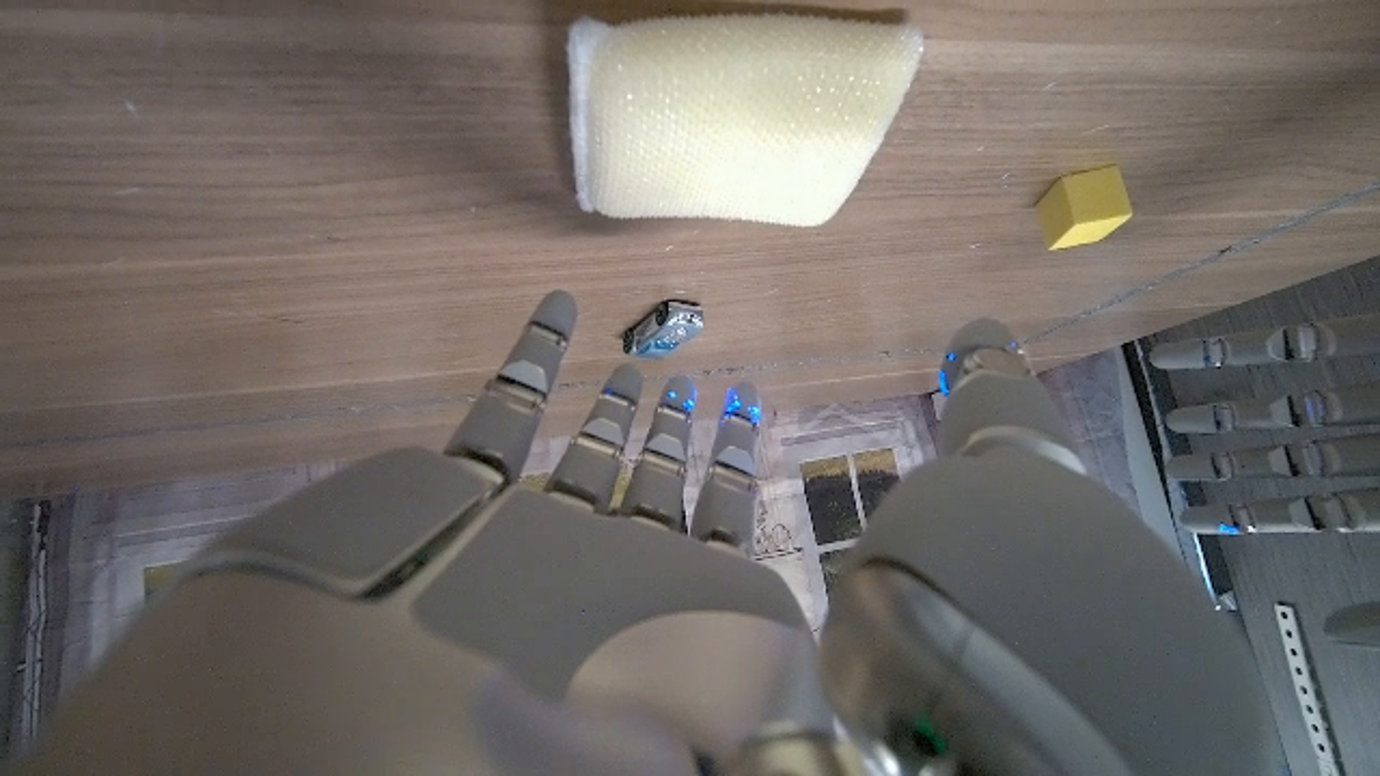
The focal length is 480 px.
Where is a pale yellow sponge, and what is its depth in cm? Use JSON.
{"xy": [736, 108], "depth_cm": 13.7}
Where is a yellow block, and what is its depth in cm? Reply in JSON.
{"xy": [1085, 203], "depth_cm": 23.4}
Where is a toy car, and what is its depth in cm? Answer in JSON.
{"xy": [673, 322], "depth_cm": 31.0}
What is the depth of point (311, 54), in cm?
12.9
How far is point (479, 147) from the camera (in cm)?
16.8
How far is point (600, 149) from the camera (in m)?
0.15
